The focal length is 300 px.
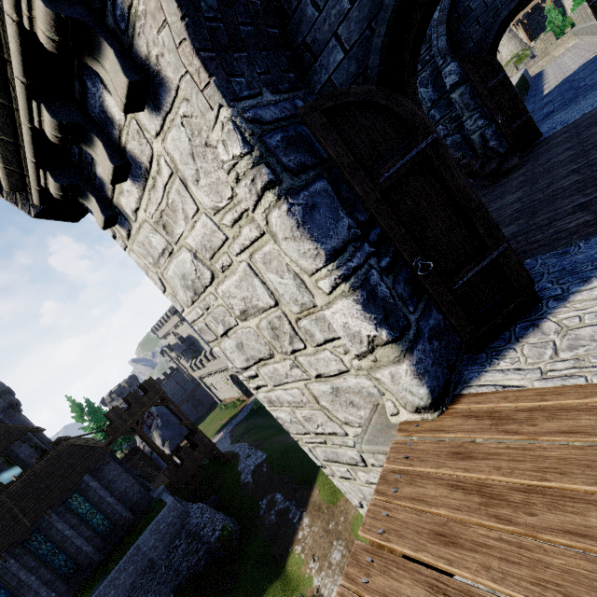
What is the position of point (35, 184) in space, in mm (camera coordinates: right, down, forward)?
(-3311, -1441, 3764)

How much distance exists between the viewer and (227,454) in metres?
36.6

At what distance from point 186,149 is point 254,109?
0.77m

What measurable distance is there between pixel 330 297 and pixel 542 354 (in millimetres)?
1684

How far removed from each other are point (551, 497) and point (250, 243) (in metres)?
2.71

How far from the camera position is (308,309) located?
9.71 feet

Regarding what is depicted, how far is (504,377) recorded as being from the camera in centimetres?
236

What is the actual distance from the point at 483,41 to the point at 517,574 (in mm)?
9943

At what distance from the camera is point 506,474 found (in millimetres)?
1795

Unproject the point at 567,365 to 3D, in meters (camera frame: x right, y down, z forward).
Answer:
(1.89, 0.47, 2.09)

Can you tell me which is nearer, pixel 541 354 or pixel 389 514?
pixel 389 514

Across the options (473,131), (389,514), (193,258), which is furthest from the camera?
(473,131)

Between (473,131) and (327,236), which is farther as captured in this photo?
(473,131)

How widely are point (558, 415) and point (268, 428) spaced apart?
42494mm

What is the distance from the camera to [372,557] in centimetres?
192

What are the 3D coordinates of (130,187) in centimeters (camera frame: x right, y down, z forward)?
(-193, -128, 342)

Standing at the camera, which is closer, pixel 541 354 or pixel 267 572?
pixel 541 354

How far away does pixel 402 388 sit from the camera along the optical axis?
8.43 ft

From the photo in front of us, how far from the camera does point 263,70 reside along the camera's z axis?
2414mm

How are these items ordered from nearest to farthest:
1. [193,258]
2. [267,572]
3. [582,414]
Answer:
[582,414], [193,258], [267,572]

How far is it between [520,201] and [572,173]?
0.72 metres

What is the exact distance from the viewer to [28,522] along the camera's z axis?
2225 cm

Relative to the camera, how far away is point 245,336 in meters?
3.96
